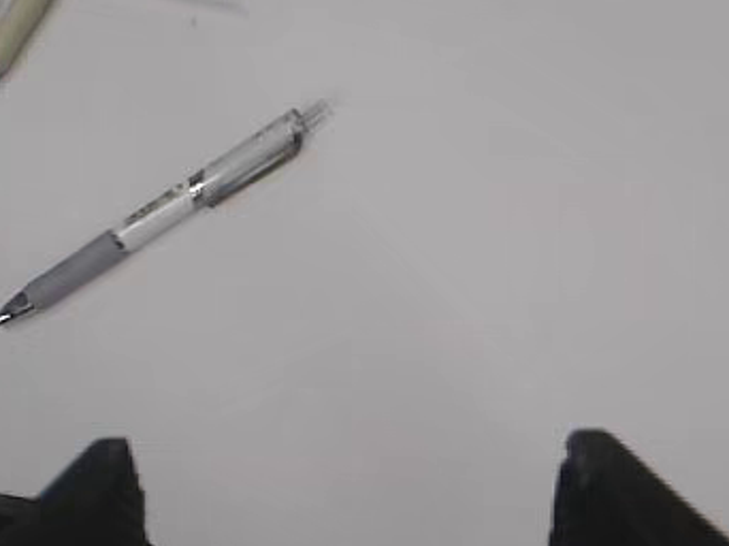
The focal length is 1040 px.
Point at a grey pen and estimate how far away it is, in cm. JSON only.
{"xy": [278, 141], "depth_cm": 39.9}
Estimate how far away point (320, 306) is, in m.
0.395
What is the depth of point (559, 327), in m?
0.389
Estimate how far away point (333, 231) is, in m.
0.400
